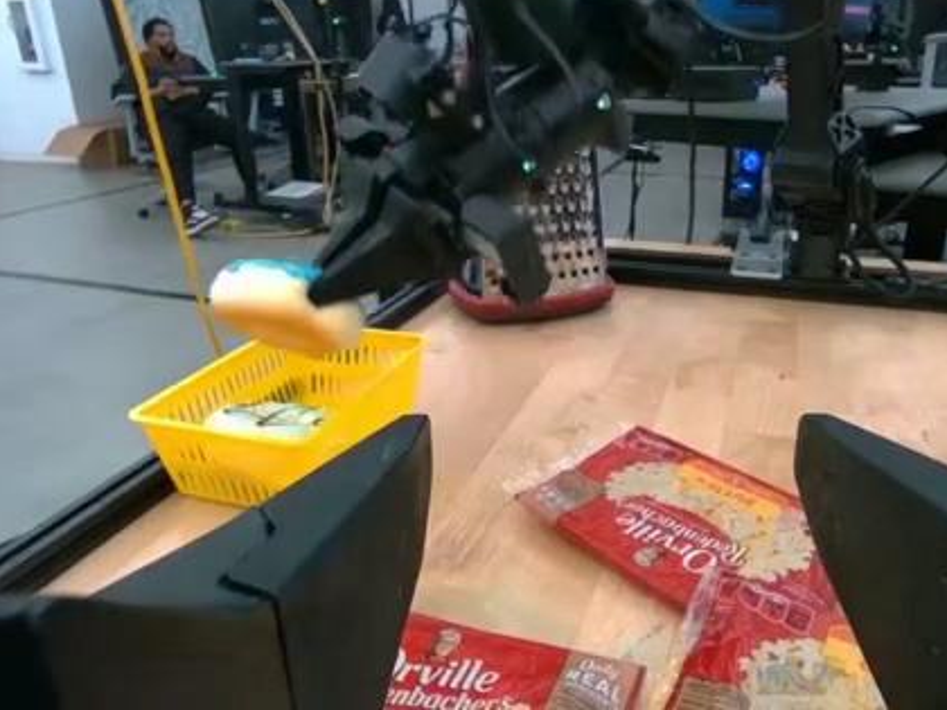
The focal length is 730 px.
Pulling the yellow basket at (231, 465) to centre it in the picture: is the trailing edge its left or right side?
left

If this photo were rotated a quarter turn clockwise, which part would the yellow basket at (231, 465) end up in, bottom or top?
top

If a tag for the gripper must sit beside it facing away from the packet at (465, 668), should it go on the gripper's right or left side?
right

